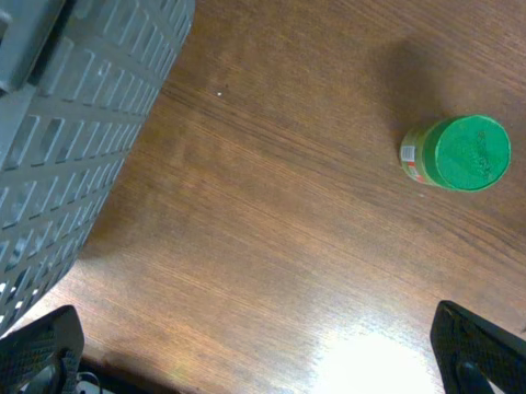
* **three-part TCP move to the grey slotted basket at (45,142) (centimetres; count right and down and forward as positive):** -11.0, -1.8, 10.4
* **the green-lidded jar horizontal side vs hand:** right
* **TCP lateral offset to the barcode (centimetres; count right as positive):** 15.0
